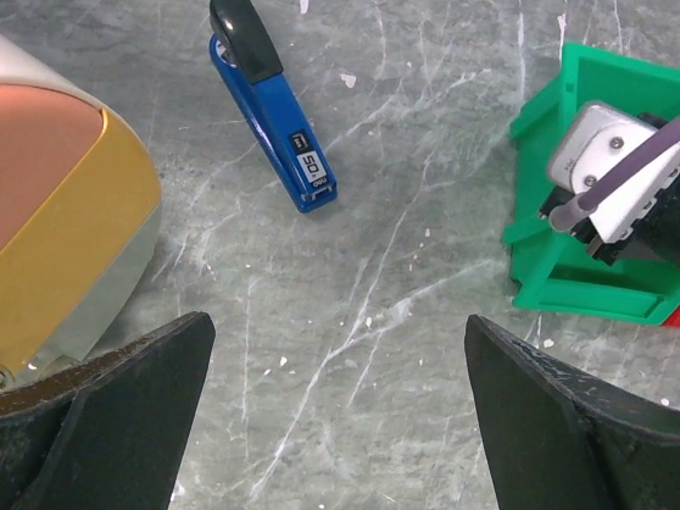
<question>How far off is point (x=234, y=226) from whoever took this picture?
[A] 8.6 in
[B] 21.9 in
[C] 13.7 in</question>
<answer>C</answer>
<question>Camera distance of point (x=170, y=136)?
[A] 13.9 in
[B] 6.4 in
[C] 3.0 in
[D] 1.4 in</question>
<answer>A</answer>
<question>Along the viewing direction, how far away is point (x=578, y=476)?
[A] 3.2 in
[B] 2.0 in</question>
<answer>A</answer>
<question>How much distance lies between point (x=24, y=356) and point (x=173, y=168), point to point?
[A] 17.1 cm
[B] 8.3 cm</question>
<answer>A</answer>
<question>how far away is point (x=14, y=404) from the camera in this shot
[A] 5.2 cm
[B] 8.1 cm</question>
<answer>B</answer>
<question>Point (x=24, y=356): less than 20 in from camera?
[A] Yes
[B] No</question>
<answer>A</answer>
